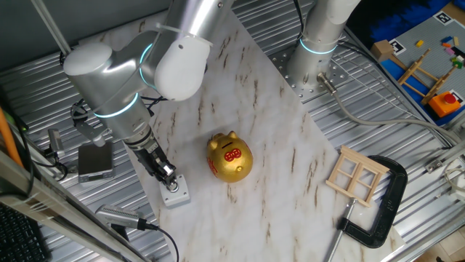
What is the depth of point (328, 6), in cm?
90.9
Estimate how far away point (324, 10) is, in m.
0.93
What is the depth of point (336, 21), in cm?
95.7
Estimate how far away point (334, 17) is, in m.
0.94
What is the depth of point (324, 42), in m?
1.03
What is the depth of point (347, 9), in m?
0.93
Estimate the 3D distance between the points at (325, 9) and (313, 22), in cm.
7.2
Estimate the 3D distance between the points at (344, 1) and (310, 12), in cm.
13.0
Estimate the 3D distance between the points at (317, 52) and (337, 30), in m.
0.10
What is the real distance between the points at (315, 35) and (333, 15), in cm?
9.6
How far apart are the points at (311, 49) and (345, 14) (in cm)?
15.8
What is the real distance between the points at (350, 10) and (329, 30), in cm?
7.7
